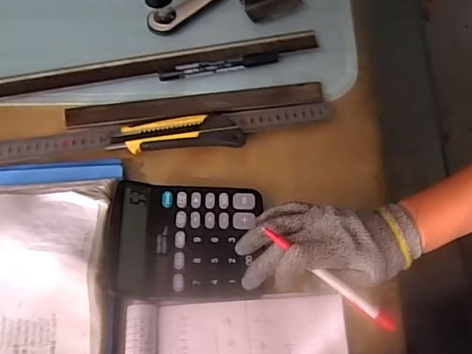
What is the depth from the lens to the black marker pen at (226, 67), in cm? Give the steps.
Opposite edges: (158, 75), (279, 57)
True span across the view: about 14.5 cm
Span in the image = sqrt((279 - 158)^2 + (75 - 57)^2) = 122 px
Focal length: about 470 px
Depth = focal length * true span / span in the image = 470 * 14.5 / 122 = 55.9 cm
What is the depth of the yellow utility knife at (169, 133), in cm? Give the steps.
Opposite edges: (110, 141), (244, 131)
True span across the view: about 14.7 cm
Span in the image = sqrt((244 - 110)^2 + (141 - 131)^2) = 134 px
Depth = focal length * true span / span in the image = 470 * 14.7 / 134 = 51.6 cm
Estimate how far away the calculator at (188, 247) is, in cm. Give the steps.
Opposite edges: (116, 209), (263, 209)
True span across the view: about 14.1 cm
Span in the image = 263 - 116 = 147 px
Depth = focal length * true span / span in the image = 470 * 14.1 / 147 = 45.1 cm
